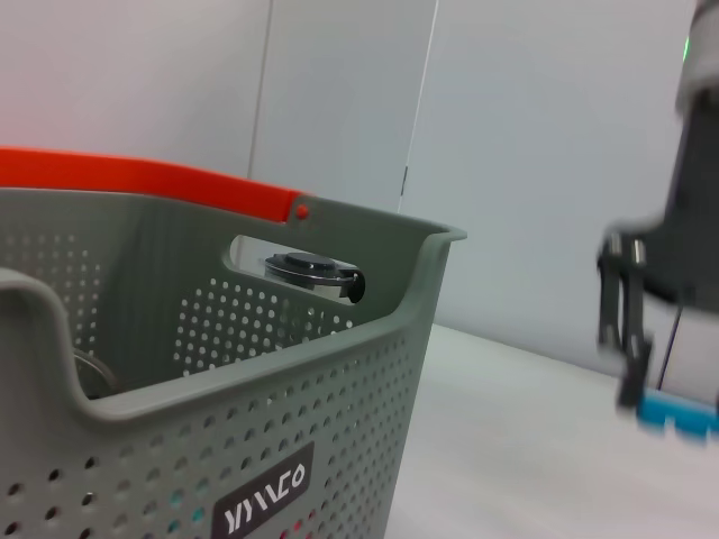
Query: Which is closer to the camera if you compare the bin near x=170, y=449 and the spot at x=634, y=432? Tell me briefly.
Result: The closer one is the bin near x=170, y=449.
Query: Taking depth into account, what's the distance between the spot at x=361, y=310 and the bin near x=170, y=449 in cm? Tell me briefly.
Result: Around 24cm, point to point.
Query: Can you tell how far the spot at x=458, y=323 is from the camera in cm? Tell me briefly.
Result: 94cm or so.
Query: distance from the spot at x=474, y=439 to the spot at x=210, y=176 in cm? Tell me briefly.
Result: My estimate is 31cm.
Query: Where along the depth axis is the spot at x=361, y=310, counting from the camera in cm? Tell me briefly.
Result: That's 42cm.
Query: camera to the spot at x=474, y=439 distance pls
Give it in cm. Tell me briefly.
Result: Roughly 58cm.
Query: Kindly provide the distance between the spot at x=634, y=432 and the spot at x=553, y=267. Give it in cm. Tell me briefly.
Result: Close to 26cm.
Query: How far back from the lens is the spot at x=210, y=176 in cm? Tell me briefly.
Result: It's 47cm away.
